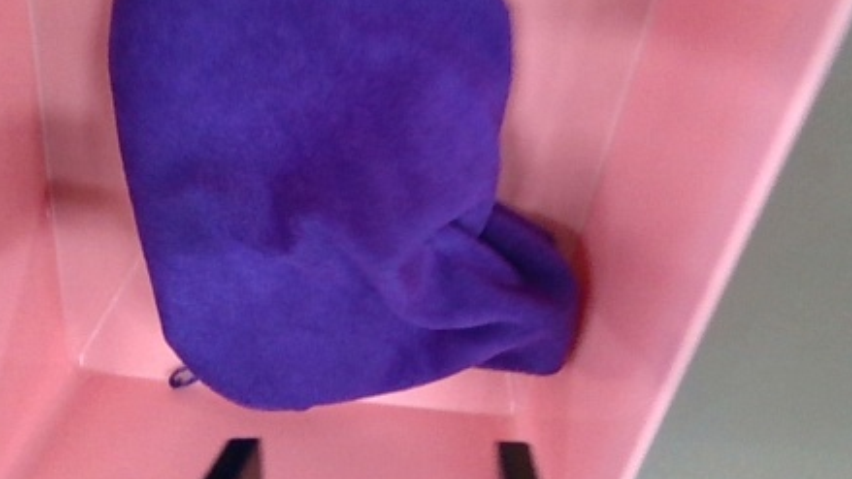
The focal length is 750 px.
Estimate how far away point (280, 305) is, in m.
0.300
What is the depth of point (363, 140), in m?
0.283
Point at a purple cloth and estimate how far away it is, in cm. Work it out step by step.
Location: (309, 59)
Endpoints: (134, 204), (500, 122)
Size in pixels = sqrt((500 - 134)**2 + (204 - 122)**2) = 375 px
Real size ~ 13.8 cm
Depth = focal length * real size / size in pixels = 750 * 13.8 / 375 = 27.6 cm
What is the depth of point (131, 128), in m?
0.266
